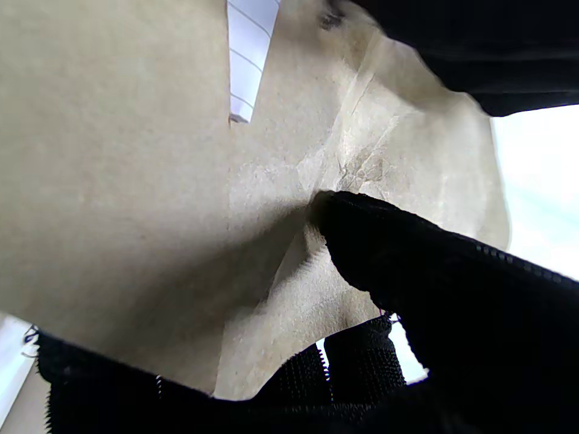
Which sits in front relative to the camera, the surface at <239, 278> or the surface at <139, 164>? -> surface at <139, 164>
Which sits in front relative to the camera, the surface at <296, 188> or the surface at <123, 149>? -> surface at <123, 149>
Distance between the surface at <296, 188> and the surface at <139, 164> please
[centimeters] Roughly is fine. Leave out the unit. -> 5
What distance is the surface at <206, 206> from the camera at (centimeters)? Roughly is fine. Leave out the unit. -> 8
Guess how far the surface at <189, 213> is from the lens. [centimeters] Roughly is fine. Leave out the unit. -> 8
